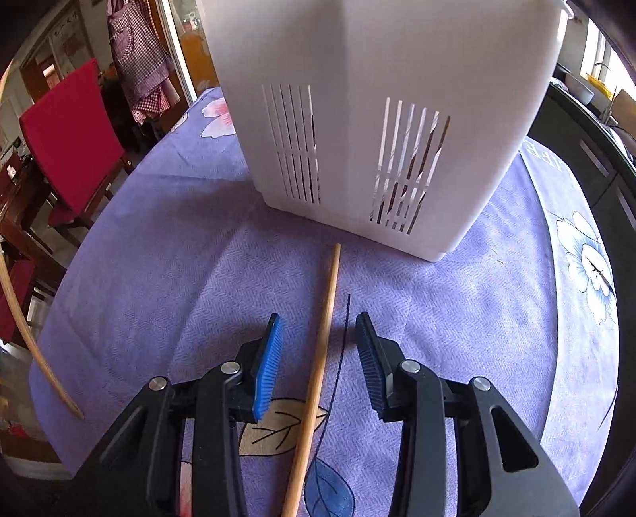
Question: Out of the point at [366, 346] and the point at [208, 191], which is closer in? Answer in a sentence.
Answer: The point at [366, 346] and the point at [208, 191] differ in depth, and the closer of them is the point at [366, 346].

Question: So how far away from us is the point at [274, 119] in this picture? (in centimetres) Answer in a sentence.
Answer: The range from the camera to the point at [274, 119] is 9.9 centimetres.

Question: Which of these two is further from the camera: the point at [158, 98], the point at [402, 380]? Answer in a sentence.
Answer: Of the pair the point at [158, 98] and the point at [402, 380], the one farther out is the point at [158, 98].

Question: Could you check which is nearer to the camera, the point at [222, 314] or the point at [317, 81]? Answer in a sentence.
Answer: Checking the point at [222, 314] against the point at [317, 81], the one with less depth is the point at [317, 81].

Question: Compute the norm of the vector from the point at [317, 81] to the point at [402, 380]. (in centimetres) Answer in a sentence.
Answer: The direct distance between the point at [317, 81] and the point at [402, 380] works out to 11.2 centimetres.

